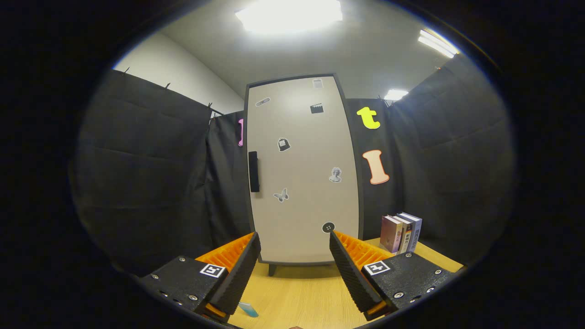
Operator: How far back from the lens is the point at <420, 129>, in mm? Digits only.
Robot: 735
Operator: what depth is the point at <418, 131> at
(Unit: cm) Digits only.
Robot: 76
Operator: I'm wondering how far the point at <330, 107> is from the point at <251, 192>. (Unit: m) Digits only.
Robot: 0.42
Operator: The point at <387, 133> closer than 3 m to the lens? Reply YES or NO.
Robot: YES
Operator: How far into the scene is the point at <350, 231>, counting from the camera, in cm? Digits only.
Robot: 42
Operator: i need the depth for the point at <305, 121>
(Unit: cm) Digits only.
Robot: 46
